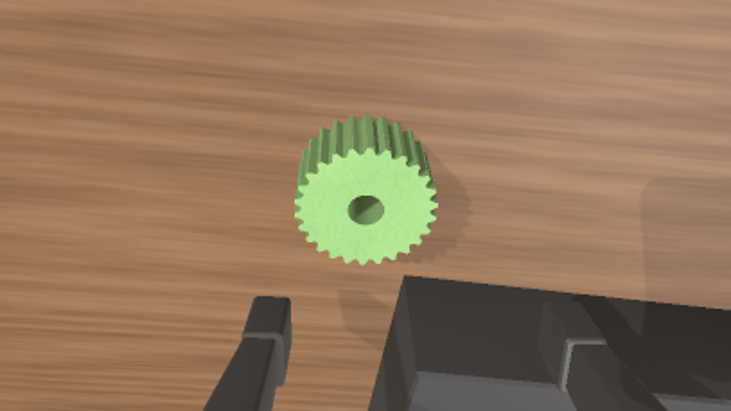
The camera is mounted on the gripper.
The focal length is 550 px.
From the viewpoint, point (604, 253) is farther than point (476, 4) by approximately 41 mm.
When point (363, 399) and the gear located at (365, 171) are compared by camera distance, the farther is point (363, 399).
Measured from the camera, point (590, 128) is 130 mm away.
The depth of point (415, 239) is 128 mm.
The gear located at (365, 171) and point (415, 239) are 22 mm apart.
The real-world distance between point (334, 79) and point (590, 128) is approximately 61 mm.
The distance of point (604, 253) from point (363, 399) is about 89 mm.
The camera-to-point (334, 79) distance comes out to 121 mm.
